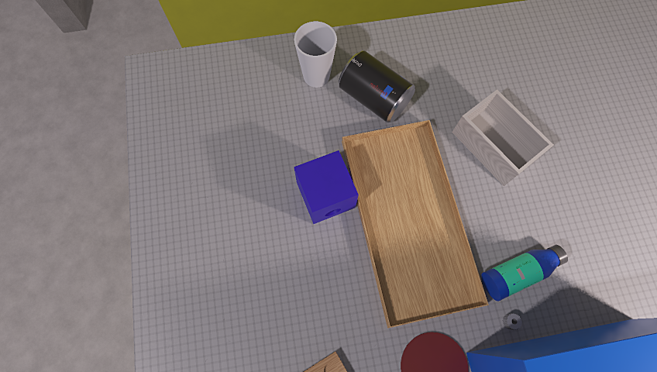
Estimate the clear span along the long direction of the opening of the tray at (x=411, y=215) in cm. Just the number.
30.3

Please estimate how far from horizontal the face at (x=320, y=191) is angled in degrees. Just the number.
0

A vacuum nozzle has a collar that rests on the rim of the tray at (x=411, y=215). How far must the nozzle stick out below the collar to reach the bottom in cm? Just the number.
1.9

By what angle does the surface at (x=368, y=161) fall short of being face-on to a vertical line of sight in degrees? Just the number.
0

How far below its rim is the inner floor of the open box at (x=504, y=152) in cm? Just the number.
5.4

